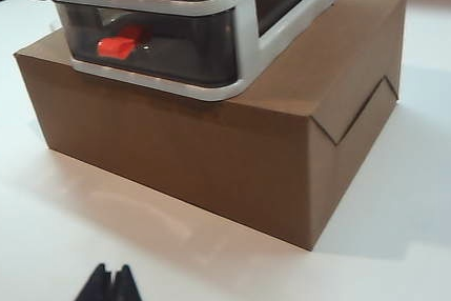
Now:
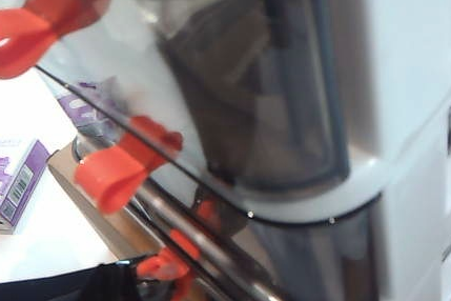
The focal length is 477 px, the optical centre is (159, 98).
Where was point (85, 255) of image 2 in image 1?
[29, 153]
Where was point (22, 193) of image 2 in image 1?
out of view
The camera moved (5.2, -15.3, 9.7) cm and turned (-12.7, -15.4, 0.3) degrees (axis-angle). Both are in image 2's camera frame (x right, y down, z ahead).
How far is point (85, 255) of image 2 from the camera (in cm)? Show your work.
In image 1: (29, 153)
Lens distortion: small
Corrected for the turn = (29, 153) rotated by (12.7, 15.4, -0.3) degrees = (161, 46)
Parallax in y = 46 − 255 = -209 px
Pixels from centre = 46 − 98 = -52 px
Depth = (focal length × move down − pixels from centre × move ahead) / parallax = (477 × (-15.3) − (-52) × 9.7) / (-209) = (-7298.1 − (-504.4)) / (-209) = -6793.7 / (-209) = 32.5 cm
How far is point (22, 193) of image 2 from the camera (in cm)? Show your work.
In image 1: out of view, so can't triangulate
Depth ≈ 37.8 cm
